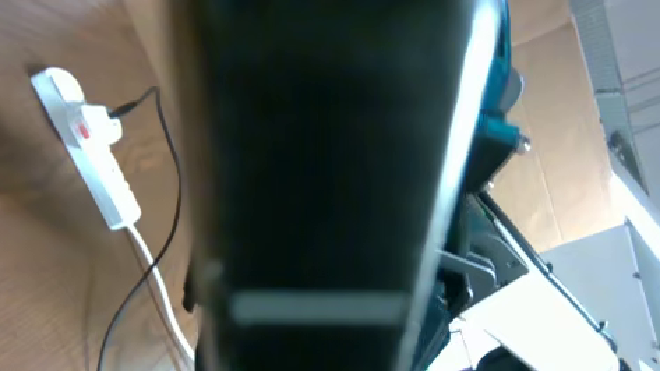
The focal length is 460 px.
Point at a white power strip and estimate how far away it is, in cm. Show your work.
Pixel: (87, 129)
Opposite edges: (56, 68), (138, 218)
Apparent size = √((138 − 56)² + (218 − 68)²) = 171 px
Physical size ≈ 20.7 cm
Depth = focal length × physical size / apparent size = 460 × 20.7 / 171 = 55.7 cm
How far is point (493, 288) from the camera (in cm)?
27.1
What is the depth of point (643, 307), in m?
3.130
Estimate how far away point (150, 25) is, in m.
0.932
